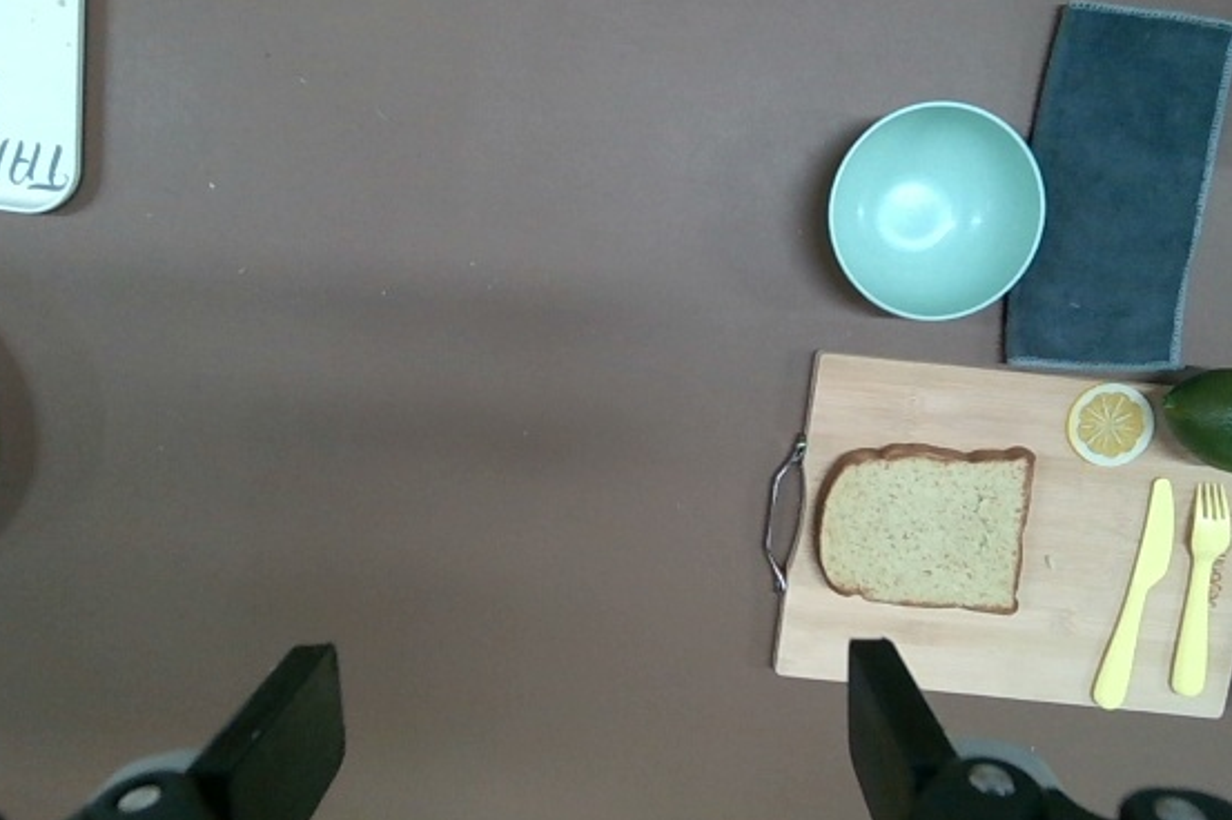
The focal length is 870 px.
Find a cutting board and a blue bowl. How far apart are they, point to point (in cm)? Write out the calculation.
Cutting board: pixel (1037, 653), depth ≈ 61.3 cm
Blue bowl: pixel (939, 192), depth ≈ 56.6 cm
Offset across the image ≈ 33.3 cm
Depth offset = 61.3 − 56.6 = 4.7 cm
Distance = √(offset across the image² + depth offset²) = √(33.3² + 4.7²) = 33.6 cm
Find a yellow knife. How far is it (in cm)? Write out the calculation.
Pixel: (1155, 549)
Edge pixels: (1106, 708), (1171, 488)
Apparent span = √((1171 − 1106)² + (708 − 488)²) = 229 px
Real span ≈ 16.7 cm
Distance = focal length × real span / apparent span = 870 × 16.7 / 229 = 63.4 cm
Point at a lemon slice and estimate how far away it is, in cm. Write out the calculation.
Pixel: (1110, 420)
Edge pixels: (1068, 425), (1152, 425)
Apparent span = 1152 − 1068 = 84 px
Real span ≈ 5.8 cm
Distance = focal length × real span / apparent span = 870 × 5.8 / 84 = 60.1 cm
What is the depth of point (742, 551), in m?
0.614
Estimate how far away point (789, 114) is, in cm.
57.0
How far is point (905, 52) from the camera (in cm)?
56.4
